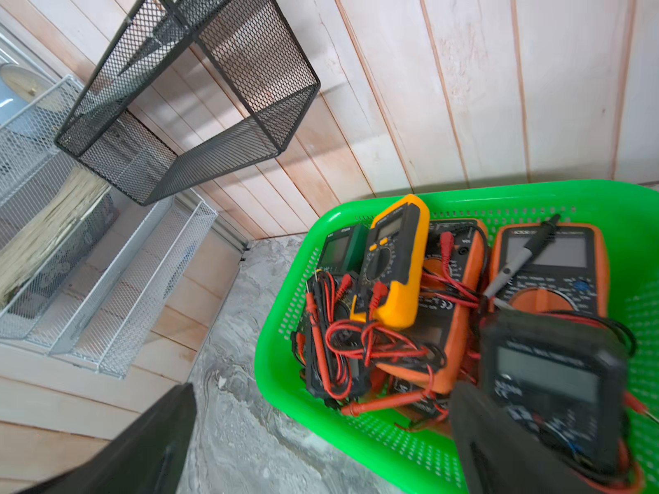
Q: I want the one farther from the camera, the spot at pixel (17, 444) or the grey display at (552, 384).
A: The spot at pixel (17, 444)
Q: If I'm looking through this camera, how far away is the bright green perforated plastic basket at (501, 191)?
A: 289 mm
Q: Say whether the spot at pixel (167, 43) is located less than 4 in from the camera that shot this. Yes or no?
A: No
